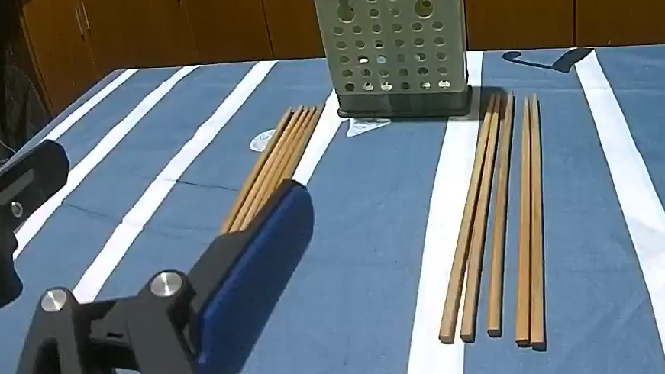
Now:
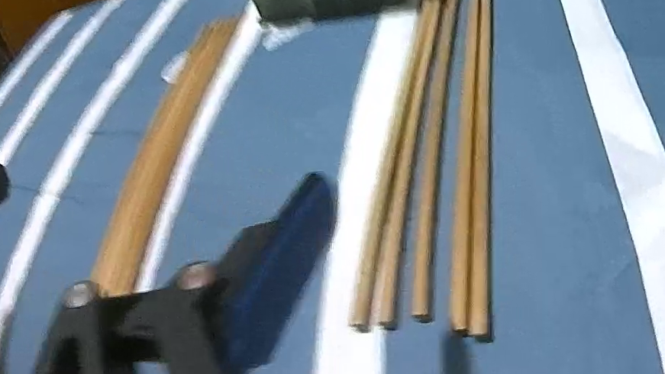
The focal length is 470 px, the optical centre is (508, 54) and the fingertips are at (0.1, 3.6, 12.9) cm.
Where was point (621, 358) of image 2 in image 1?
[638, 365]
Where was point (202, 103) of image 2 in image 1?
[291, 172]
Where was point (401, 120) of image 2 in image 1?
[474, 200]
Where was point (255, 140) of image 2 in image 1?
[346, 206]
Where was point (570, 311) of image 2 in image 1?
[601, 332]
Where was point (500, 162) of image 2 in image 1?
[549, 231]
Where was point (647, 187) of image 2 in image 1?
[657, 253]
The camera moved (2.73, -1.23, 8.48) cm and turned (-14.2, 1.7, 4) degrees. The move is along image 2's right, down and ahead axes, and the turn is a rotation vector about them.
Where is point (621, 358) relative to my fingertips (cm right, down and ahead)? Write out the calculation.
Match in image 1: (638, 365)
Lens distortion: too large to triangulate
Depth ≈ 14.1 cm
Right of the camera ≈ 4.1 cm
Down from the camera ≈ 11.1 cm
From the fingertips = (right, down, depth) - fingertips = (4.1, 11.1, 14.1) - (0.1, 3.6, 12.9) = (4.0, 7.5, 1.2) cm
Between the fingers? no
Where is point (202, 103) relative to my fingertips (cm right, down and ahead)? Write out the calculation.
Match in image 1: (291, 172)
Lens distortion: too large to triangulate
Depth ≈ 27.1 cm
Right of the camera ≈ -20.9 cm
Down from the camera ≈ 3.4 cm
From the fingertips = (right, down, depth) - fingertips = (-20.9, 3.4, 27.1) - (0.1, 3.6, 12.9) = (-21.0, -0.2, 14.2) cm
Between the fingers? no
